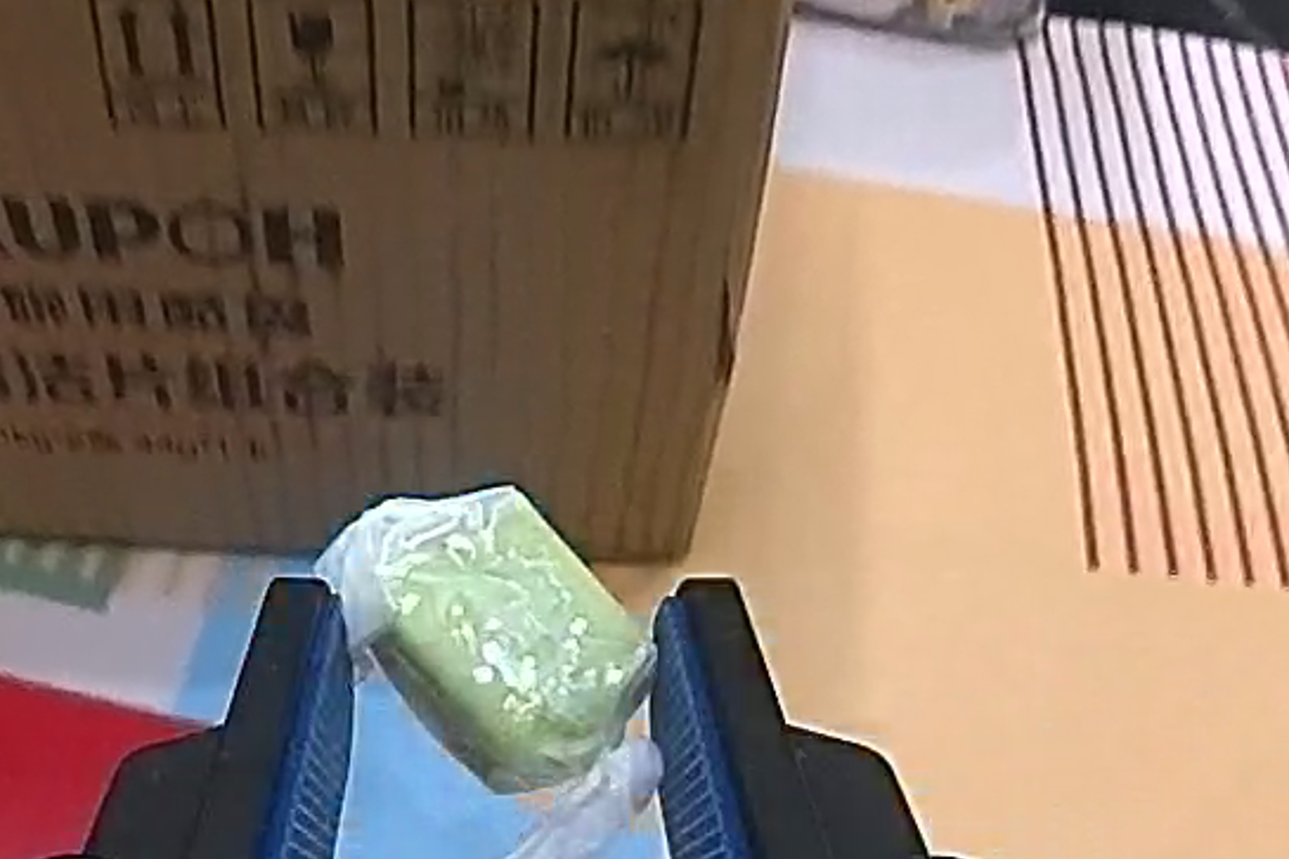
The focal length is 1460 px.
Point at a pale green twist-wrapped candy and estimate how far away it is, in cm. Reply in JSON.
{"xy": [497, 633], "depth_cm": 11.7}
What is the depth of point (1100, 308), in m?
0.337
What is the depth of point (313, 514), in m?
0.265
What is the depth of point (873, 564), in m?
0.278
